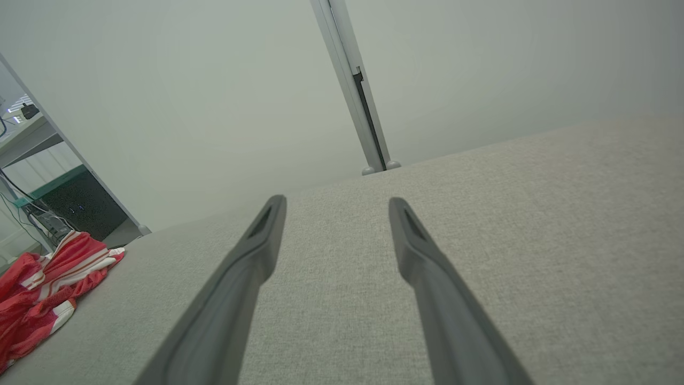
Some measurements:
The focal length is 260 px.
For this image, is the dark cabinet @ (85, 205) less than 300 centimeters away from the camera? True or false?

True

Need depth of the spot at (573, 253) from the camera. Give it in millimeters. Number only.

193

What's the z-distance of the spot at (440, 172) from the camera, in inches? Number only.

14.2

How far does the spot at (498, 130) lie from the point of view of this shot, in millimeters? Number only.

613

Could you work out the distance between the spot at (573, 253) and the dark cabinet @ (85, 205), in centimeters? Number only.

236.6

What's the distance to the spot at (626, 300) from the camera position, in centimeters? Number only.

15.4

